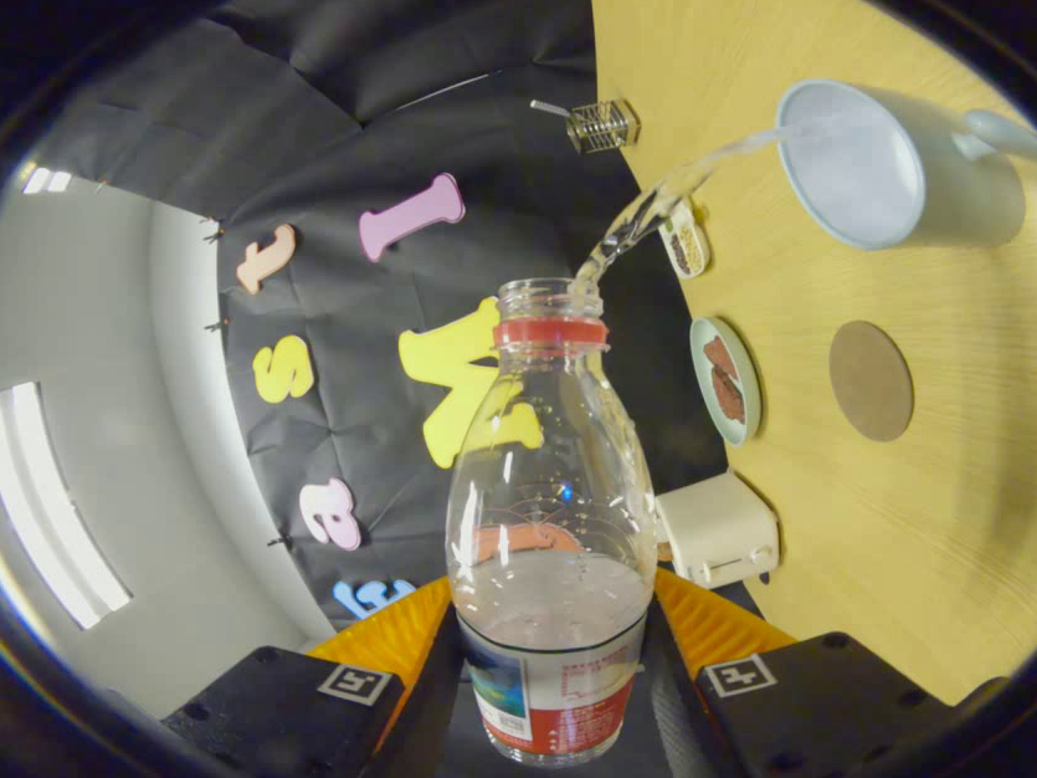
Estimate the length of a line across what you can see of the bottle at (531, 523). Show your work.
True size ~ 5.4 cm
Endpoints: (447, 523), (655, 523)
Size in pixels = 655 - 447 = 208 px
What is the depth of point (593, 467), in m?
0.10
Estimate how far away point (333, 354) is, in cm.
96.3
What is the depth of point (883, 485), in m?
0.22
